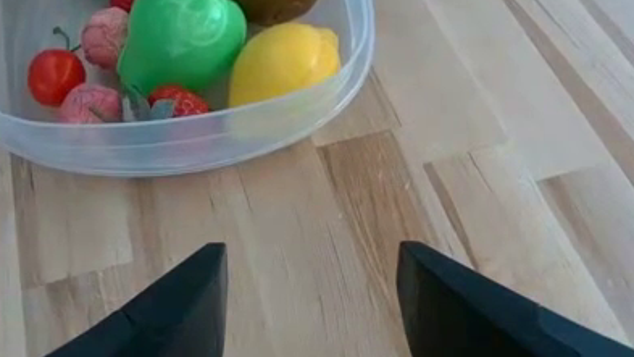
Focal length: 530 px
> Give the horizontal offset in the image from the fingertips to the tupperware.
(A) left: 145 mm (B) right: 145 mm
A
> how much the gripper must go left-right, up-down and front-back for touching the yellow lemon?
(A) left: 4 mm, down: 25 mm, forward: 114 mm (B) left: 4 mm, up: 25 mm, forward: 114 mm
B
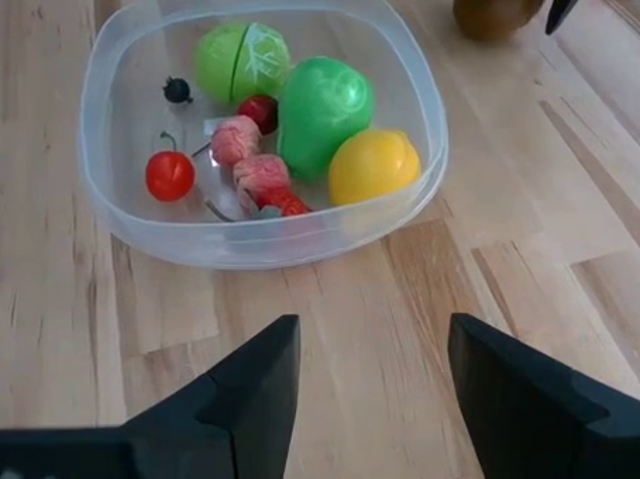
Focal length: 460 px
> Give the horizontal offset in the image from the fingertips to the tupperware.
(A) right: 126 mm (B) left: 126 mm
B
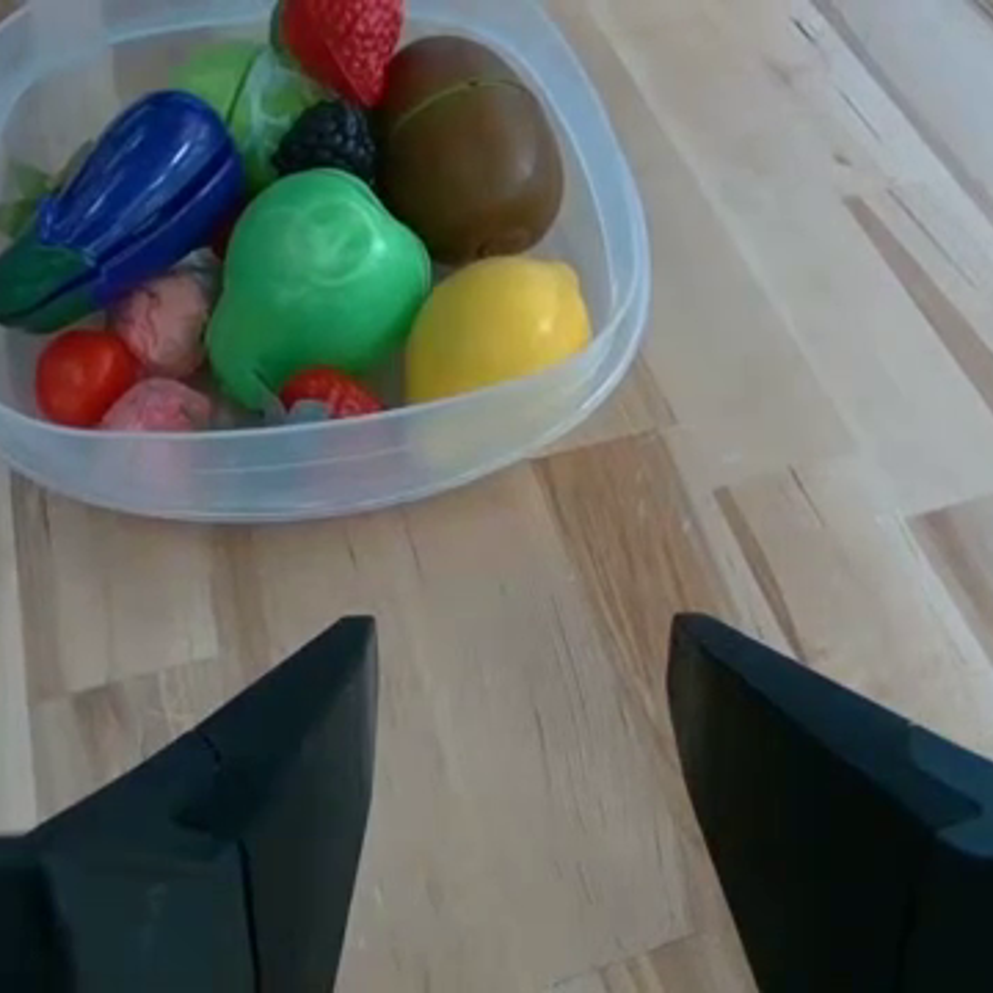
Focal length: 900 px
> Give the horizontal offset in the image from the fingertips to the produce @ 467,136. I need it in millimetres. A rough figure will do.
left: 6 mm
